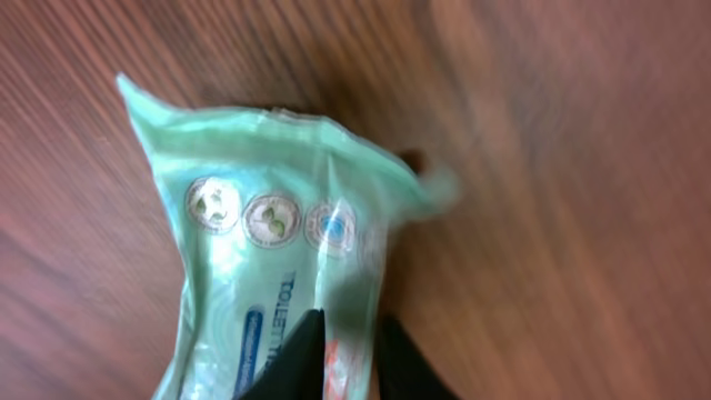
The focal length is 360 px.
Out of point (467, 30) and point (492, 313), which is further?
point (492, 313)

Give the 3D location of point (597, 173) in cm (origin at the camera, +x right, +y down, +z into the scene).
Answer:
(7.7, -0.8, 11.3)

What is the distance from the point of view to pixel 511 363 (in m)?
0.133

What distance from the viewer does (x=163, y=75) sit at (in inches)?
4.34

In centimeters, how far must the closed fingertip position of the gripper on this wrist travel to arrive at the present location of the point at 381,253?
3.1

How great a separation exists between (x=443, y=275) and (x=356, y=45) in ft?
0.263

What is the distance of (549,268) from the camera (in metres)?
0.123

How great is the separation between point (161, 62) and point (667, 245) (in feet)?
0.567

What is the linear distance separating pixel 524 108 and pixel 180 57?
0.346 feet

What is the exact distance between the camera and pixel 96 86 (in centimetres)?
11.2

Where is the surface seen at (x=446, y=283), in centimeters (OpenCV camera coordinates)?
(3.3, 3.0, 12.5)

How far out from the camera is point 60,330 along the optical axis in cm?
13.8

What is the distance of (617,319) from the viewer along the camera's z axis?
127 mm

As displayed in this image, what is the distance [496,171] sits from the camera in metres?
0.114

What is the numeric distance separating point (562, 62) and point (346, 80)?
6.4 cm

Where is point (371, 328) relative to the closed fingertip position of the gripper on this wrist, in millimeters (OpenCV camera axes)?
(7, 10, 31)

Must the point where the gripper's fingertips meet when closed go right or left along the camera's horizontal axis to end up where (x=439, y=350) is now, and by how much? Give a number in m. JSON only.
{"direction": "right", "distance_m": 0.032}

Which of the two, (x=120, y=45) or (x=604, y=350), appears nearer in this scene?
(x=120, y=45)

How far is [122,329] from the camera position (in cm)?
13.6

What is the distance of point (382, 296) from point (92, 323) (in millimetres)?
111

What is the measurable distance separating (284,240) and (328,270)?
17mm

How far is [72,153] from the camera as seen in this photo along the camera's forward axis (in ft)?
0.388

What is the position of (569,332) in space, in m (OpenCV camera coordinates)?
(0.078, 0.049, 0.129)

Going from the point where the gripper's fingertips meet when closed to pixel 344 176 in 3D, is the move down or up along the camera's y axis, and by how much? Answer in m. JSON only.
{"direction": "up", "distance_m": 0.042}
